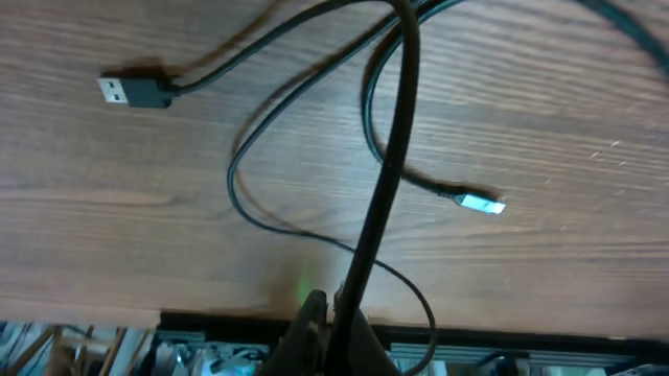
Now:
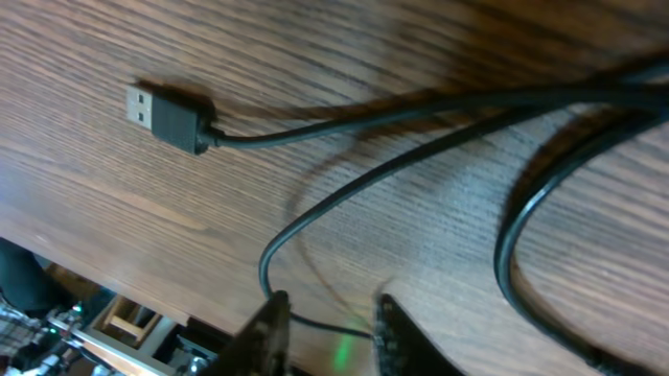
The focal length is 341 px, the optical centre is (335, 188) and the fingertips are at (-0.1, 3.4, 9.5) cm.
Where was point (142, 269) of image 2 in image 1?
[107, 276]
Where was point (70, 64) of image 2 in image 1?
[47, 85]
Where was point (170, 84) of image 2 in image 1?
[128, 66]
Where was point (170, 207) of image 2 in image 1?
[138, 189]
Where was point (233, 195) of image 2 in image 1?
[192, 157]
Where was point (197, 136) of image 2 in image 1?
[161, 94]
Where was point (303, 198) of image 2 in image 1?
[242, 141]
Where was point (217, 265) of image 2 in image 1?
[184, 234]
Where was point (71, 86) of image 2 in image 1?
[45, 103]
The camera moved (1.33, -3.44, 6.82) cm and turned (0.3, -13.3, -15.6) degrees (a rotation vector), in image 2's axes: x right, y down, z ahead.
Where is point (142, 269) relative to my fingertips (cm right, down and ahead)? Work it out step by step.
In image 1: (107, 276)
Lens distortion: small
With the camera's turn undone = (107, 276) rotated by (-0.3, 13.3, 15.6) degrees = (194, 220)
Parallax in x = 194 - 142 = 52 px
Pixels from centre = 194 - 335 = -141 px
Depth = (focal length * move right - pixels from centre * move ahead) / parallax = (341 * 1.33 - (-141) * 6.82) / 52 = (453.53 - (-961.62)) / 52 = 1415.15 / 52 = 27.2 cm
Right of the camera: about -15.5 cm
Down from the camera: about 6.6 cm
From the fingertips = (right, down, depth) - fingertips = (-15.5, 6.6, 27.2) - (-0.1, 3.4, 9.5) = (-15.4, 3.2, 17.7) cm
Would closing now pinch that exact spot? no
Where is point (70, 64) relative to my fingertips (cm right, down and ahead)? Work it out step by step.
In image 1: (47, 85)
Lens distortion: small
With the camera's turn undone = (47, 85) rotated by (-0.3, 13.3, 15.6) degrees = (192, 47)
Parallax in x = 192 - 70 = 122 px
Pixels from centre = 192 - 335 = -143 px
Depth = (focal length * move right - pixels from centre * move ahead) / parallax = (341 * 1.33 - (-143) * 6.82) / 122 = (453.53 - (-975.26)) / 122 = 1428.79 / 122 = 11.7 cm
Right of the camera = (x - centre x) * depth / focal length = (70 - 335) * 11.7 / 341 = -9.1 cm
Down from the camera = (y - centre y) * depth / focal length = (64 - 188) * 11.7 / 341 = -4.3 cm
From the fingertips = (right, down, depth) - fingertips = (-9.1, -4.3, 11.7) - (-0.1, 3.4, 9.5) = (-9.0, -7.7, 2.2) cm
Would closing now pinch that exact spot? no
